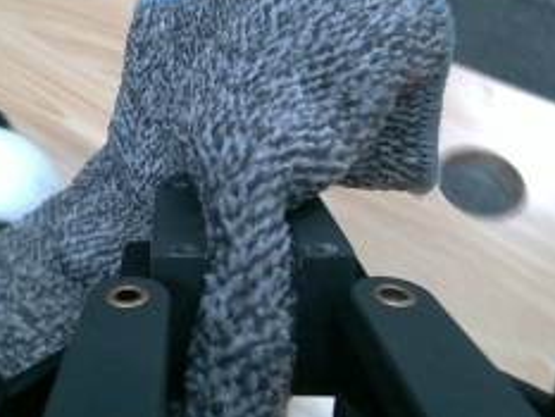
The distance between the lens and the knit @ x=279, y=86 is 8.9 cm.
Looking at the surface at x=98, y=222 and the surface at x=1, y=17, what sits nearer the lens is the surface at x=98, y=222.
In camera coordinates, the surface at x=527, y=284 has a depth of 29.9 cm.
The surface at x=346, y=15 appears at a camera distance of 9.1 cm.
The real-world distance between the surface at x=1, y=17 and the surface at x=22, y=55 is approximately 5.3 cm.
